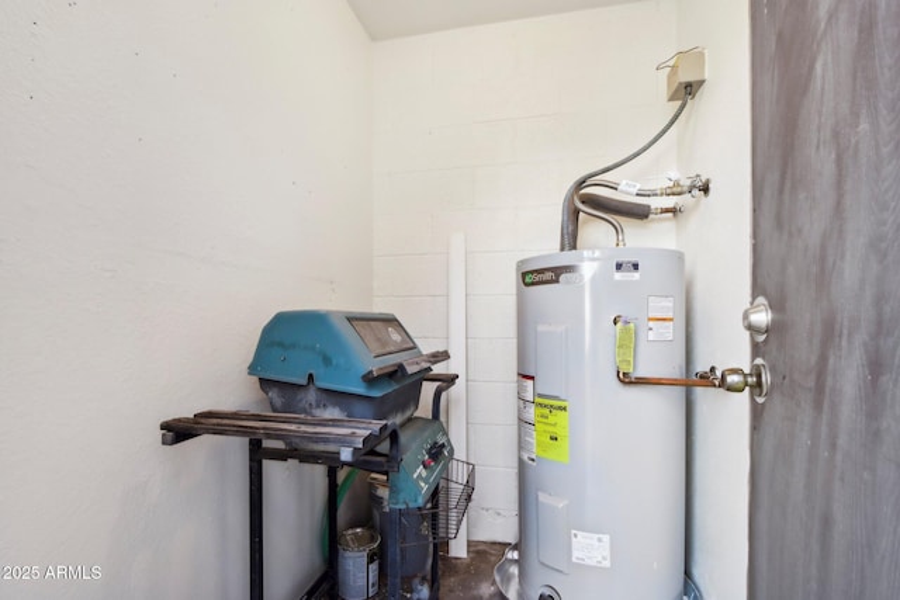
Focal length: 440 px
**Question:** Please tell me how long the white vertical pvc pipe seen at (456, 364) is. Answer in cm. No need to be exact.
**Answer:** 135 cm

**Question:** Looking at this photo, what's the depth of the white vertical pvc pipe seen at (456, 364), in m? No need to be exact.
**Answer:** 1.85 m

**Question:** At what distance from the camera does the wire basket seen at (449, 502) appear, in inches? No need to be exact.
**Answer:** 65 in

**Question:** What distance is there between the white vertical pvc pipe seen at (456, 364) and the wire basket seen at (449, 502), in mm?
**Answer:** 522 mm

